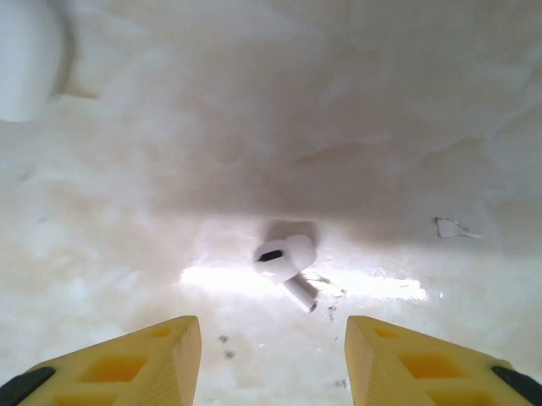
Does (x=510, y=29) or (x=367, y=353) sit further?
(x=510, y=29)

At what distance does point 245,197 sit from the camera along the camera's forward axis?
125mm

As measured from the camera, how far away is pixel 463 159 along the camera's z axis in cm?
10.6

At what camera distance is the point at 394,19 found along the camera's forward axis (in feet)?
0.324

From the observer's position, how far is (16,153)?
140 mm

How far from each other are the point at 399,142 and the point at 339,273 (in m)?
0.052

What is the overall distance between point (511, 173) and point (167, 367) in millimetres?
113

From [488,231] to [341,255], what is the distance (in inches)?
1.95

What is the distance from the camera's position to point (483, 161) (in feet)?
0.345

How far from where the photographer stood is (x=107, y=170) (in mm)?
133

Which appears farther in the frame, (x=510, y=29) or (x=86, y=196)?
(x=86, y=196)

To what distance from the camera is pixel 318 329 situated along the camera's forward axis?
0.444 ft

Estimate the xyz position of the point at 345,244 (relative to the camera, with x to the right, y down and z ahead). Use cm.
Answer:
(2.7, 1.4, 12.2)

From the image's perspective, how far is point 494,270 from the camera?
114mm

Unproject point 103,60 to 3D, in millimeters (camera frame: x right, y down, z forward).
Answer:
(-61, -53, 120)

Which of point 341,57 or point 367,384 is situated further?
point 341,57

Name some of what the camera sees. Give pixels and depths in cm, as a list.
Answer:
- white wireless bluetooth earbuds (286, 261): 12.2 cm

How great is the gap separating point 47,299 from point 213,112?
12.6cm
